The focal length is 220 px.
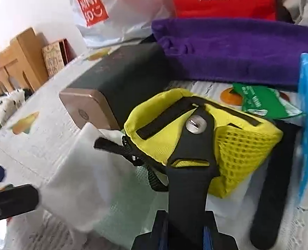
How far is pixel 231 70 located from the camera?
24.8 cm

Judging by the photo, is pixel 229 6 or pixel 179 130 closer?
pixel 179 130

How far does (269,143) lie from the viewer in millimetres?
111

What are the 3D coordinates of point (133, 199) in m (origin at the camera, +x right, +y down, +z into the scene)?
(-0.015, 0.052, 0.146)

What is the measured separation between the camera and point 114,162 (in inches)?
6.31

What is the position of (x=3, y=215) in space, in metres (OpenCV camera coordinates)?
(-0.099, 0.051, 0.104)

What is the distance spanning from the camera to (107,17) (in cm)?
45.2

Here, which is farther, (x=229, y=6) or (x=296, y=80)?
(x=229, y=6)

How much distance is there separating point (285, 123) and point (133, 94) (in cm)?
16.7

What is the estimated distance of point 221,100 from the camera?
0.243 metres

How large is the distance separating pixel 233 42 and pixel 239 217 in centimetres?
32.8

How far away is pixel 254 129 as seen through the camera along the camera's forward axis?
0.121 metres

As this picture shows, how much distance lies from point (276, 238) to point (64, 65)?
0.950m

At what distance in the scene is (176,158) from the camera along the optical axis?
0.109 m

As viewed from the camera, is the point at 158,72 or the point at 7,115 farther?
the point at 7,115

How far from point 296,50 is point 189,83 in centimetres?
19.7

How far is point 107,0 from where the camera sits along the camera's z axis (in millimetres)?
418
